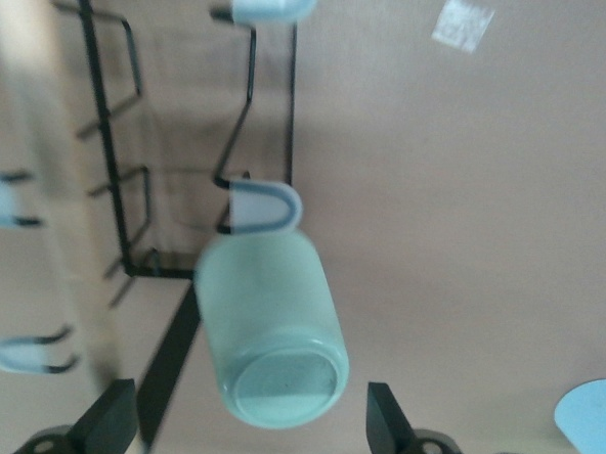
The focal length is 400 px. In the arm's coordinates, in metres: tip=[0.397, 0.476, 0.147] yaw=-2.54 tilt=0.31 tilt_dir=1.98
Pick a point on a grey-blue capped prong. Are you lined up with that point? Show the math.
Grey-blue capped prong: at (263, 205)
Going straight down, the gripper lands at: (256, 377)
Offset right in the picture ≈ 0.006 m
Offset up in the picture ≈ 0.079 m
Picture right, in the arm's axes = (cos(yaw), sin(yaw)) = (cos(-2.54), sin(-2.54)) = (-0.824, -0.566)
Picture up, in the arm's axes = (-sin(yaw), cos(yaw)) = (0.566, -0.824)
Move = offset right · picture right + offset up · picture up = 0.006 · (-0.824, -0.566) + 0.079 · (0.566, -0.824) = (0.040, -0.068) m
Goal = tip + move = (0.397, 0.476) + (0.040, -0.068) = (0.437, 0.408) m
Length of the move = √(0.040² + (-0.068)²) = 0.079 m
Lined up (within 0.02 m)? 0.079 ≥ 0.02, so no
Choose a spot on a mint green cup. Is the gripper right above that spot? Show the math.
Mint green cup: at (269, 327)
Going straight down, the gripper lands at: (256, 377)
Offset right in the picture ≈ 0.006 m
Offset up in the picture ≈ 0.020 m
Picture right, in the arm's axes = (cos(yaw), sin(yaw)) = (cos(-2.54), sin(-2.54)) = (-0.824, -0.566)
Picture up, in the arm's axes = (-sin(yaw), cos(yaw)) = (0.566, -0.824)
Move = offset right · picture right + offset up · picture up = 0.006 · (-0.824, -0.566) + 0.020 · (0.566, -0.824) = (0.006, -0.020) m
Goal = tip + move = (0.397, 0.476) + (0.006, -0.020) = (0.403, 0.456) m
Length of the move = √(0.006² + (-0.020)²) = 0.021 m
Lined up (within 0.02 m)? 0.021 ≥ 0.02, so no
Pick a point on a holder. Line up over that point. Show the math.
Holder: at (105, 153)
Going straight down, the gripper lands at: (256, 377)
Offset right in the picture ≈ -0.122 m
Offset up in the picture ≈ 0.068 m
Picture right, in the arm's axes = (cos(yaw), sin(yaw)) = (cos(-2.54), sin(-2.54)) = (-0.824, -0.566)
Picture up, in the arm's axes = (-sin(yaw), cos(yaw)) = (0.566, -0.824)
Move = offset right · picture right + offset up · picture up = -0.122 · (-0.824, -0.566) + 0.068 · (0.566, -0.824) = (0.139, 0.013) m
Goal = tip + move = (0.397, 0.476) + (0.139, 0.013) = (0.536, 0.489) m
Length of the move = √(0.139² + 0.013²) = 0.140 m
Lined up to begin with (within 0.02 m)? 0.140 ≥ 0.02, so no
